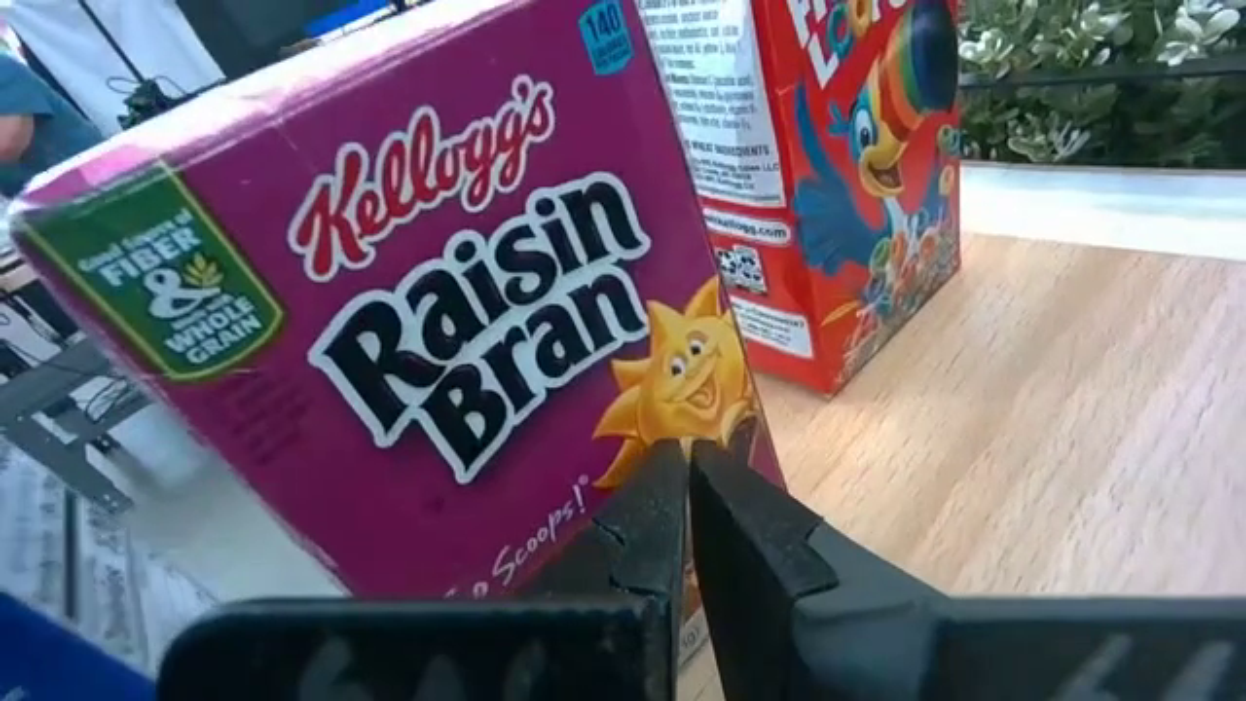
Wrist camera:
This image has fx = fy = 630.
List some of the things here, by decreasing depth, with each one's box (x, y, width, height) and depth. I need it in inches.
- green leafy plant: [960, 0, 286, 167]; 7.9 in
- red cereal box: [641, 0, 319, 393]; 5.3 in

